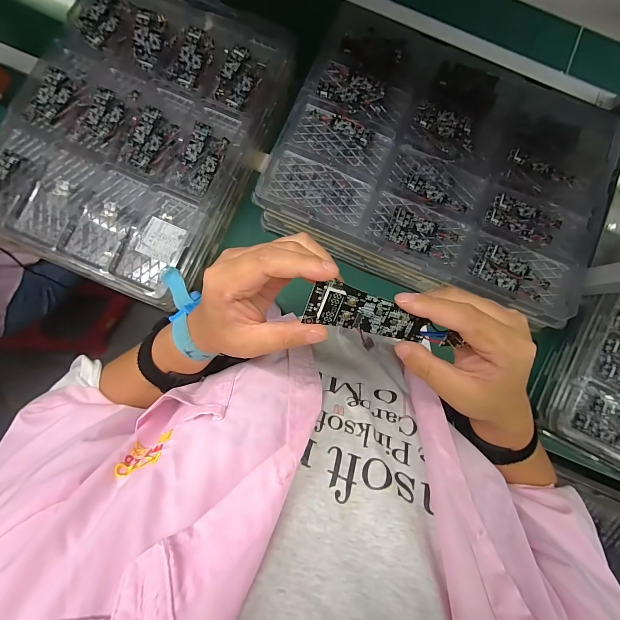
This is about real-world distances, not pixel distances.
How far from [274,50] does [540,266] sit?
0.640 metres

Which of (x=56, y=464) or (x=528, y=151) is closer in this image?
(x=56, y=464)

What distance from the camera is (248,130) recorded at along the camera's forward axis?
1.941 ft

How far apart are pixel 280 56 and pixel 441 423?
694mm

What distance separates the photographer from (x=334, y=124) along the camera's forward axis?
54.0 cm

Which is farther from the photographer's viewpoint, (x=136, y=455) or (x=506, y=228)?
(x=506, y=228)

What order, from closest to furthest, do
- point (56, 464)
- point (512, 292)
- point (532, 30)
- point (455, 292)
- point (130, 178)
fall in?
point (455, 292) < point (56, 464) < point (512, 292) < point (130, 178) < point (532, 30)

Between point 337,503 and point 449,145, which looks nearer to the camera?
point 337,503

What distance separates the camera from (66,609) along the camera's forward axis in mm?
153

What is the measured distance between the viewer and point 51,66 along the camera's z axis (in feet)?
1.948

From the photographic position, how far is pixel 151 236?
22.55 inches

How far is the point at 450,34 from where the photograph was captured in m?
0.720

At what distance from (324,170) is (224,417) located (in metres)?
0.447

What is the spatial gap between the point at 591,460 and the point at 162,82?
3.643 ft

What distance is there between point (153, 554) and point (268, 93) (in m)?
0.676

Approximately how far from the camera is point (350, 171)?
1.790 ft

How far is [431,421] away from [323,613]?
0.140m

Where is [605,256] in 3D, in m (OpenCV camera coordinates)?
(0.603, -0.110, 0.625)

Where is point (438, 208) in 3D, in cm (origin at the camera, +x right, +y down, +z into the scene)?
(22.4, -17.7, 53.8)

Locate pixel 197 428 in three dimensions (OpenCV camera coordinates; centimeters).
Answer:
(-7.7, 8.1, 23.1)

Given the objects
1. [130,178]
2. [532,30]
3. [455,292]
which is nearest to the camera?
[455,292]

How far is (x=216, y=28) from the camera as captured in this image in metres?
0.624

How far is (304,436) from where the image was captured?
0.236m
